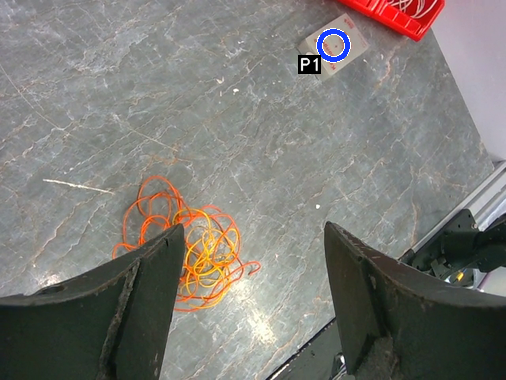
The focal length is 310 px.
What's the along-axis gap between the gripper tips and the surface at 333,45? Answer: Along the tool axis, the surface at 333,45 sits beyond the tool tip by 40.2 centimetres.
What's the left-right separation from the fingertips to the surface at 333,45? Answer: The arm's lateral step to align the jaws with the surface at 333,45 is 12.2 centimetres to the right.
